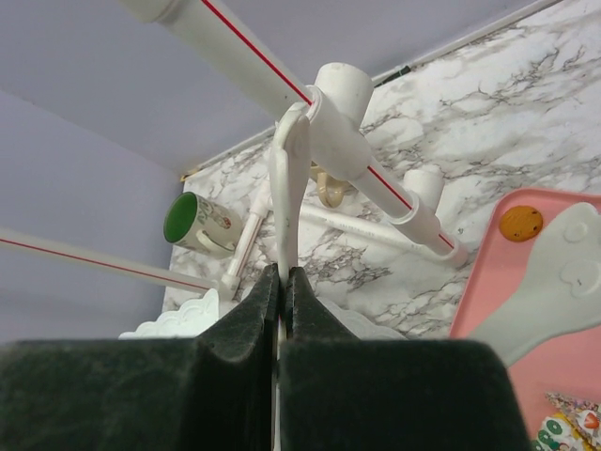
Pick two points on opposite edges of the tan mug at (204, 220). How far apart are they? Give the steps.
Physical size ≈ 9.3 cm
Edge pixels: (193, 250), (212, 202)
Apparent size = √((212 - 193)² + (250 - 202)²) = 52 px
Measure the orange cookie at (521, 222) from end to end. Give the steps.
Physical size ≈ 4.0 cm
Edge pixels: (521, 206), (521, 241)
Apparent size = 241 - 206 = 35 px
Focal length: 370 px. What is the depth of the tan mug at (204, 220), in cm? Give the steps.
Depth = focal length · physical size / apparent size = 370 · 9.3 / 52 = 66.2 cm
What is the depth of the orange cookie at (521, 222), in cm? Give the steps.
Depth = focal length · physical size / apparent size = 370 · 4.0 / 35 = 42.3 cm
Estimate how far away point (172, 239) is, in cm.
68.5
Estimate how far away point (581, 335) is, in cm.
34.9
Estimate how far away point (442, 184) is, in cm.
34.1
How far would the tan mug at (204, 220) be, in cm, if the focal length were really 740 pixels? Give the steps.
Depth = focal length · physical size / apparent size = 740 · 9.3 / 52 = 132.3 cm
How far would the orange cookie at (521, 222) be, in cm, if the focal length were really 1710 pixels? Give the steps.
Depth = focal length · physical size / apparent size = 1710 · 4.0 / 35 = 195.4 cm
